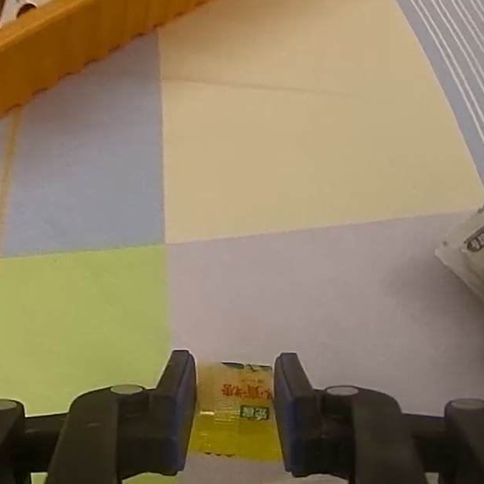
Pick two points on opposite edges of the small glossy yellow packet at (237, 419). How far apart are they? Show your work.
True size: about 2.5 cm
Endpoints: (234, 458), (242, 363)
Apparent size = sqrt((242 - 234)^2 + (458 - 363)^2) = 95 px
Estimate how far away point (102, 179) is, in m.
0.247
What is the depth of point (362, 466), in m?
0.076
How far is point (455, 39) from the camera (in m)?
0.318
